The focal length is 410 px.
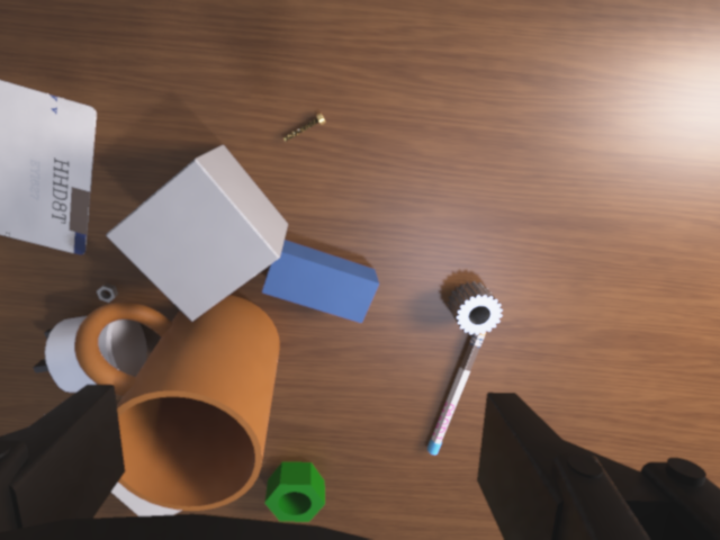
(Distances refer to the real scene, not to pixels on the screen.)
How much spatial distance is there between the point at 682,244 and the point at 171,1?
0.316m

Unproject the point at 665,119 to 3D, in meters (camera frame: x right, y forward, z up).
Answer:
(0.162, 0.239, 0.081)

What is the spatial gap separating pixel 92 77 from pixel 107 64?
0.010m

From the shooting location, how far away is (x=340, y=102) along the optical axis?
21.8 centimetres

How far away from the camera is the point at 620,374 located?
30.5 centimetres

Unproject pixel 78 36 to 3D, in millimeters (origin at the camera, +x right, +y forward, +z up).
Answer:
(-140, 193, 116)

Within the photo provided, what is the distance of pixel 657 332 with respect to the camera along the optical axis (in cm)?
29.4

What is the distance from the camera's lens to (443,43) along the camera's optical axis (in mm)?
213

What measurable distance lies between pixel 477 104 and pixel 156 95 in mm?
168

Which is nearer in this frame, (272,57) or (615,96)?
(272,57)

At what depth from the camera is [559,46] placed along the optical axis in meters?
0.219

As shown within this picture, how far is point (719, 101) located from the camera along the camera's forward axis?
0.783 feet

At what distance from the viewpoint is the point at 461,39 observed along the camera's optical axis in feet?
0.699

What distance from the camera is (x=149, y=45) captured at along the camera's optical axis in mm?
198

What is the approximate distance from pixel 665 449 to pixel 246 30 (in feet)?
1.332
